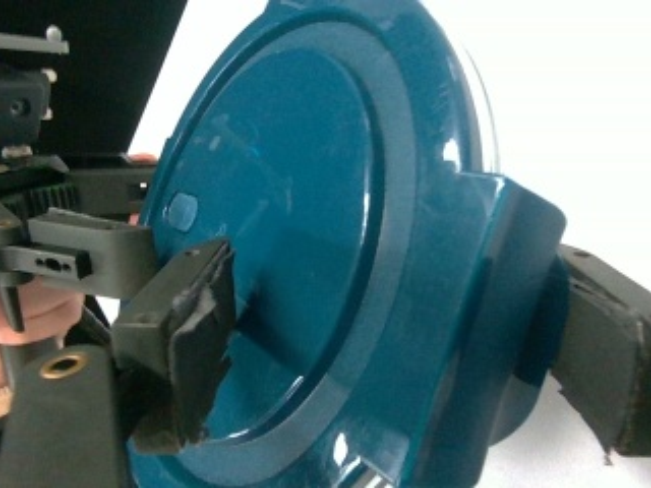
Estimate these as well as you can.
Between the surface at x=155, y=271 and the surface at x=369, y=261, the one closer to the camera is the surface at x=369, y=261.
Going straight from the surface at x=426, y=240 to the surface at x=373, y=23 covers 6.0 centimeters.
The surface at x=556, y=200 lies at roughly 12.7 centimeters from the camera.
The range from the camera to the surface at x=426, y=240 is 6.3 centimeters.
